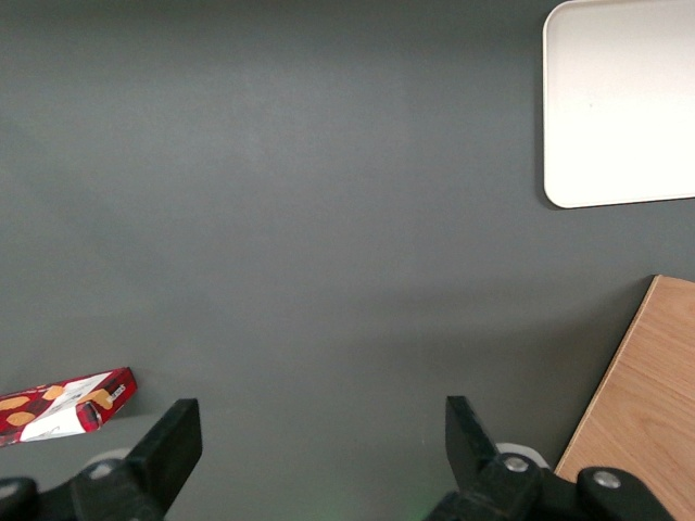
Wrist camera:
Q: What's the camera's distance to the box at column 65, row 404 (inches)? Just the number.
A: 22.3
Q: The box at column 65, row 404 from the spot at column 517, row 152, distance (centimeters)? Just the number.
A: 70.4
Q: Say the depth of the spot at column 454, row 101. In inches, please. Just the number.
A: 22.2
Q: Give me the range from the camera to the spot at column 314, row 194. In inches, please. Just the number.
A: 23.2
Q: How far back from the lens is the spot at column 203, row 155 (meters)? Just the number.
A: 0.579
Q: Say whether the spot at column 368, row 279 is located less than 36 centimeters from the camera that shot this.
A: nope
